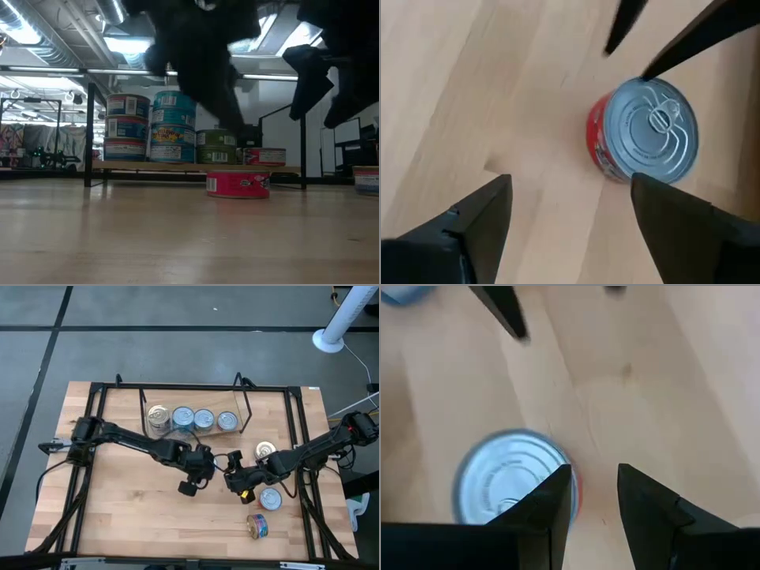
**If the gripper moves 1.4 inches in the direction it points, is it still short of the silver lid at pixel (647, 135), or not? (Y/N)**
Y

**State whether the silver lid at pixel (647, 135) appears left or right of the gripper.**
right

